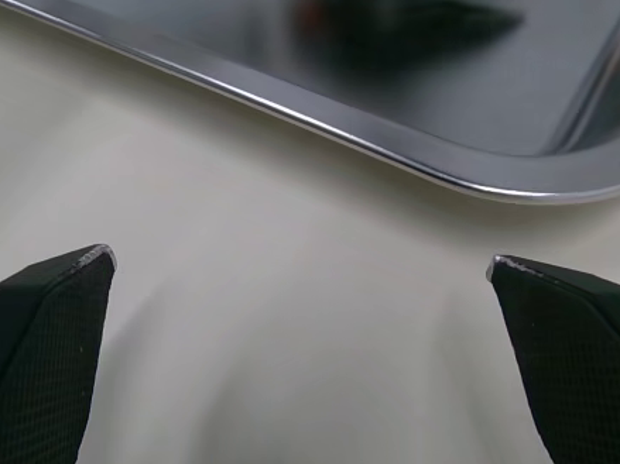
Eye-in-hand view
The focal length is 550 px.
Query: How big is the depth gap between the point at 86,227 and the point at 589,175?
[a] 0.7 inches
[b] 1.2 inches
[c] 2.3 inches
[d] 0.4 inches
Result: [b]
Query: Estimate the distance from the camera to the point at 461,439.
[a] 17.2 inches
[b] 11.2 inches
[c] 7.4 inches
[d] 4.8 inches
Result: [d]
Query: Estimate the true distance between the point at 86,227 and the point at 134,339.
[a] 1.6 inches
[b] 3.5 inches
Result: [a]
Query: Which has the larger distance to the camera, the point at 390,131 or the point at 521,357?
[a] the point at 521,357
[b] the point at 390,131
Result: [b]
